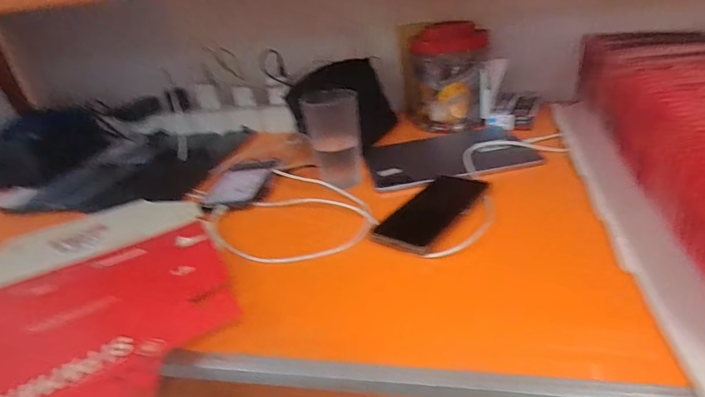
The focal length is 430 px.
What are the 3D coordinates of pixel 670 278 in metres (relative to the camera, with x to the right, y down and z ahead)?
(0.284, 0.071, 0.364)

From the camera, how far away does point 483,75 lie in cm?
73.8

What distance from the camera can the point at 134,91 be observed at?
117.4 centimetres

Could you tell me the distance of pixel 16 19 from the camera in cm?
95.4

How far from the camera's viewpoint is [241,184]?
662mm

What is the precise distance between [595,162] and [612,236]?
0.576 feet

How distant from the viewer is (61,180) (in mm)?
806

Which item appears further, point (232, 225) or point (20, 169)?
point (20, 169)

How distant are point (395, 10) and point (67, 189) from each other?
2.368 ft

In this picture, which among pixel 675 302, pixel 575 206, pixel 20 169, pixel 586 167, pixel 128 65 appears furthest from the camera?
pixel 128 65

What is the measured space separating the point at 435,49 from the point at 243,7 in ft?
1.170

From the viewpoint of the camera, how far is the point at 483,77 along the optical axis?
2.425 ft

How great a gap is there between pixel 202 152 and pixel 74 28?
39.1 centimetres

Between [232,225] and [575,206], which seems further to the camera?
[232,225]

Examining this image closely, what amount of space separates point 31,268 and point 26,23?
711 millimetres

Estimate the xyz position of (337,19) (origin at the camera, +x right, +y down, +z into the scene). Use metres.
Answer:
(-0.027, -0.364, 0.890)

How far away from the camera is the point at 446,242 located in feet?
1.548

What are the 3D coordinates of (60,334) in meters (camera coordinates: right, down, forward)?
(-0.272, 0.127, 0.417)

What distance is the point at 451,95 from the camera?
0.749 m

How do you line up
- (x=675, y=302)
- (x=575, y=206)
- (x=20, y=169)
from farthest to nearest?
(x=20, y=169)
(x=575, y=206)
(x=675, y=302)

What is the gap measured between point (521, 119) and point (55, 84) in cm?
111.0

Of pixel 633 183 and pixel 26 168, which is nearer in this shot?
pixel 633 183

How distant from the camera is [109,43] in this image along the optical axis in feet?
3.386
